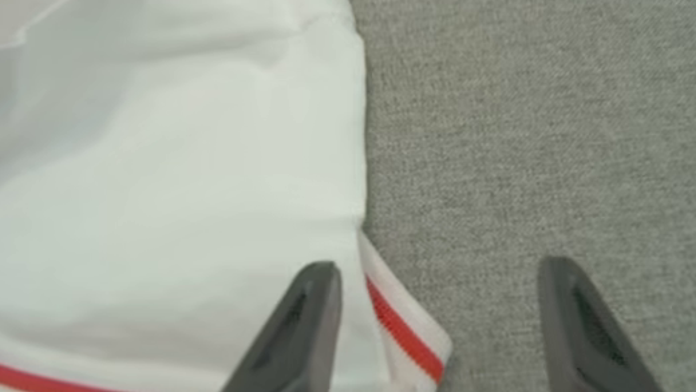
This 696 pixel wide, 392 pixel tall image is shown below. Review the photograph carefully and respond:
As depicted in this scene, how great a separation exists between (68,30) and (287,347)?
10.6 cm

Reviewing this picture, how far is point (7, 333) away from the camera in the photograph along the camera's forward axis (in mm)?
136

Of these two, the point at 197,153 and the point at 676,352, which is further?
the point at 197,153

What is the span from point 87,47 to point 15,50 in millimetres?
16

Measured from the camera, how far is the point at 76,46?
162 millimetres

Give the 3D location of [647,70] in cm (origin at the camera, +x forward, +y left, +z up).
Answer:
(15.2, -7.1, 3.0)

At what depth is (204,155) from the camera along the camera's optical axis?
0.15m

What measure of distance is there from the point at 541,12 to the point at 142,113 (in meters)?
0.10

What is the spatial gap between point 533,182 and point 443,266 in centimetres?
2.8

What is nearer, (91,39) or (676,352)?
(676,352)

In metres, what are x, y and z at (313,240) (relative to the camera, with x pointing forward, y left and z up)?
(0.135, 0.006, -0.009)

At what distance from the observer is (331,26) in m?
0.17

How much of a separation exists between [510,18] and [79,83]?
106 millimetres

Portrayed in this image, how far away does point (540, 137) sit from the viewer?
14.7 centimetres

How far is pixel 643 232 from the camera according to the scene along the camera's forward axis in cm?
13.0

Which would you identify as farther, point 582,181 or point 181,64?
point 181,64

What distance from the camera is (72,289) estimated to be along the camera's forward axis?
0.451 ft

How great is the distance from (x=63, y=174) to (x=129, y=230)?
2.6 centimetres

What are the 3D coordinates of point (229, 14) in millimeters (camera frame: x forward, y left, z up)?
(170, 29, 45)

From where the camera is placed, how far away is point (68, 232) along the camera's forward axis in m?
0.15

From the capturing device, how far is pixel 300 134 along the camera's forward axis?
0.15 meters
